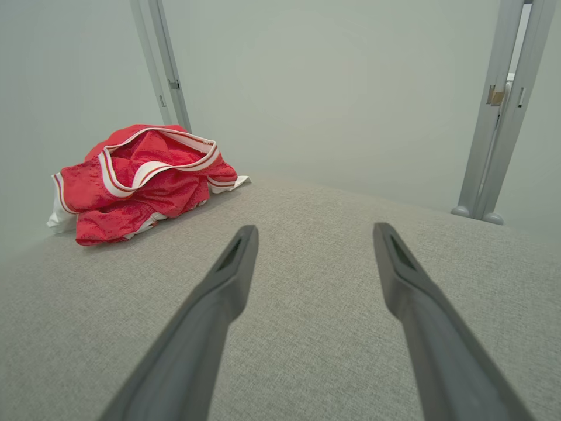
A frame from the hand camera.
Roughly how long would you say the garment is in inches? A rough figure will do. Just the number.
10
